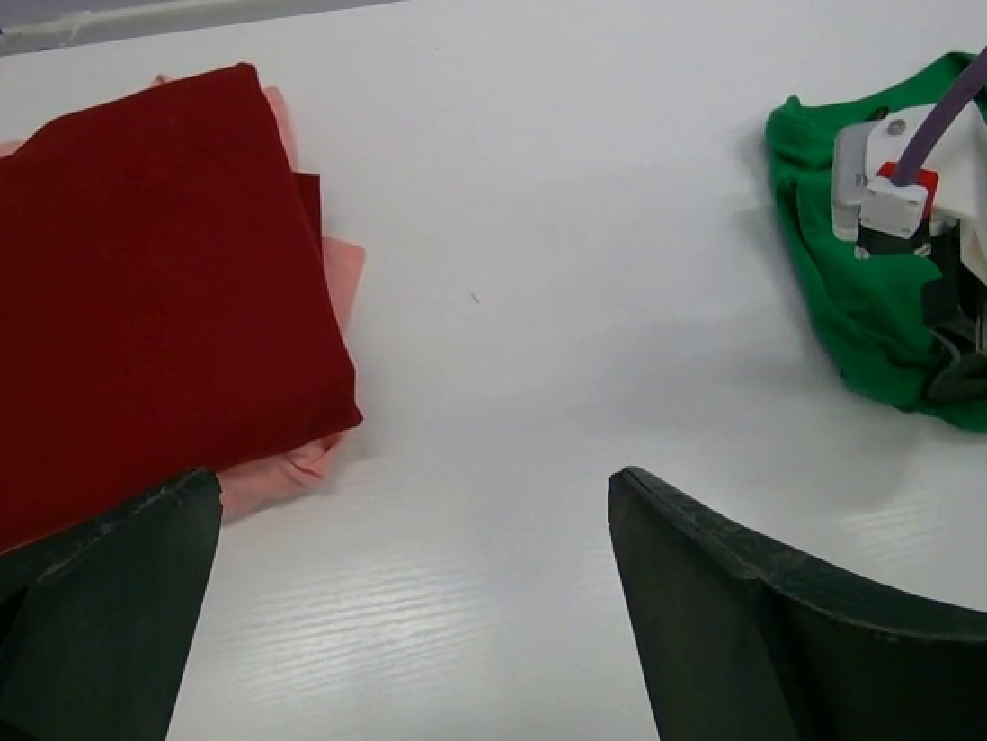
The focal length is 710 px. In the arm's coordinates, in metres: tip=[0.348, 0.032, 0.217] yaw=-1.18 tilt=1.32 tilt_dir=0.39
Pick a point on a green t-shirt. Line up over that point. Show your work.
Green t-shirt: pixel (863, 303)
Spot straight below the gripper: (431, 617)
Gap right in the image ≈ 0.235 m
Gap up in the image ≈ 0.157 m
Image right, in the arm's axes = (cos(yaw), sin(yaw)) = (cos(-1.18), sin(-1.18)) = (0.381, -0.925)
Image up, in the arm's axes = (-sin(yaw), cos(yaw)) = (0.925, 0.381)
Move = gap right * image right + gap up * image up = 0.235 * (0.381, -0.925) + 0.157 * (0.925, 0.381) = (0.235, -0.158) m
New position = tip + move = (0.348, 0.032) + (0.235, -0.158) = (0.583, -0.126) m
Distance to move = sqrt(0.235^2 + (-0.158)^2) = 0.283 m
Lined up before moving (within 0.02 m)? 0.283 >= 0.02, so no
